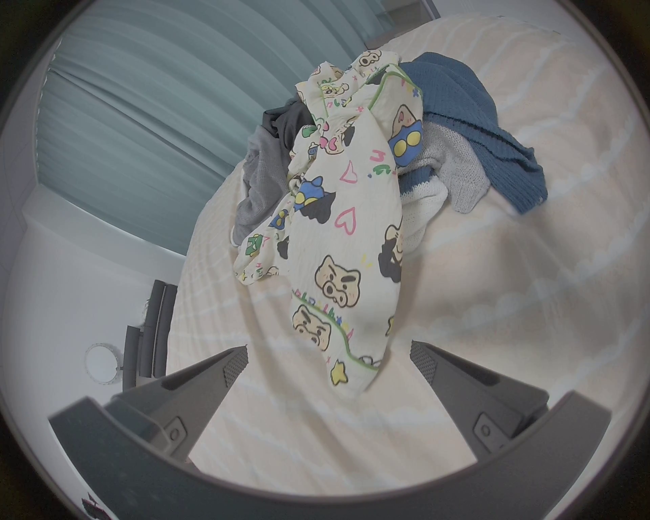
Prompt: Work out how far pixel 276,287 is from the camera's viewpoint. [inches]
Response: The depth is 10.4 in.

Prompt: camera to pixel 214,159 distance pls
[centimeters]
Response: 111.2 cm or so.

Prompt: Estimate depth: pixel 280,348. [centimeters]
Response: It's about 21.4 cm away.

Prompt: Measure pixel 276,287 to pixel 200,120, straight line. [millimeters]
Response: About 1378 mm, straight-line.

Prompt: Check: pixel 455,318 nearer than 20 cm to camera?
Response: Yes.

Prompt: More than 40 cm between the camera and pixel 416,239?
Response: No.

